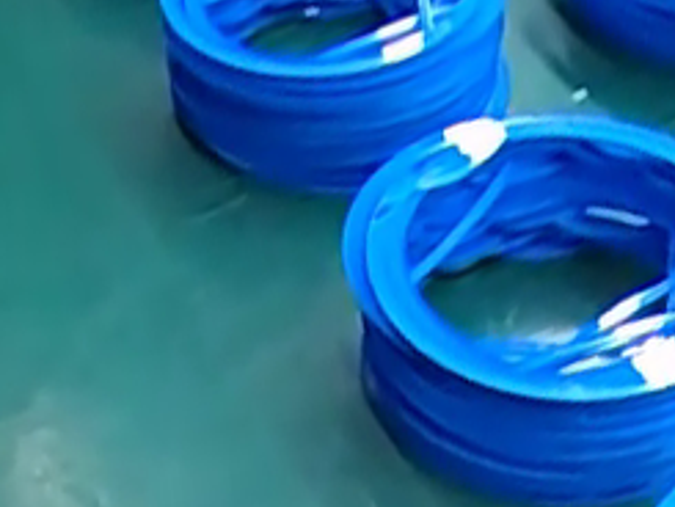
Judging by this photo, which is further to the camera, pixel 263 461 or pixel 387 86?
pixel 387 86

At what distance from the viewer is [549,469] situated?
0.367m

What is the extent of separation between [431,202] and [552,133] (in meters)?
0.036

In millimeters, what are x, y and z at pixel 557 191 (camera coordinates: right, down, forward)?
(58, -16, 421)

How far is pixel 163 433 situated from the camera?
1.282ft

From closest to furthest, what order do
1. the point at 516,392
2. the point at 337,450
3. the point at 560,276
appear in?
the point at 516,392 → the point at 337,450 → the point at 560,276

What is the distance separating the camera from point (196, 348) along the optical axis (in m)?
0.411

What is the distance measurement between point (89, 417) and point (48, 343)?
0.032 metres

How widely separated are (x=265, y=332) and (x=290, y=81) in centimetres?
7.0

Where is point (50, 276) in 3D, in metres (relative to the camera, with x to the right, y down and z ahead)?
(-0.080, 0.006, 0.439)

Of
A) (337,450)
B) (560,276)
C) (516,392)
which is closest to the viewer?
(516,392)

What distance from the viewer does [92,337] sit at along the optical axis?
0.417 metres

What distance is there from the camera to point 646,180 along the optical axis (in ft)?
1.393

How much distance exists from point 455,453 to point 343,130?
11.1 centimetres

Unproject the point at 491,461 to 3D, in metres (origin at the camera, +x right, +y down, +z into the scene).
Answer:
(0.036, 0.049, 0.370)

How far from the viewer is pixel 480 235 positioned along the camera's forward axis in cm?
42.3

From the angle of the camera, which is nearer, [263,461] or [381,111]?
[263,461]

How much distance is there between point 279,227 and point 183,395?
0.070m

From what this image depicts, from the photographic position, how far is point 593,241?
1.420 feet

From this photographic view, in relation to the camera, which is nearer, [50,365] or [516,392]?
[516,392]

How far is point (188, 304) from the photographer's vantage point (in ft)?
1.386

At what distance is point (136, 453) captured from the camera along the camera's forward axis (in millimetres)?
386

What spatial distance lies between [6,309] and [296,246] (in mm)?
82
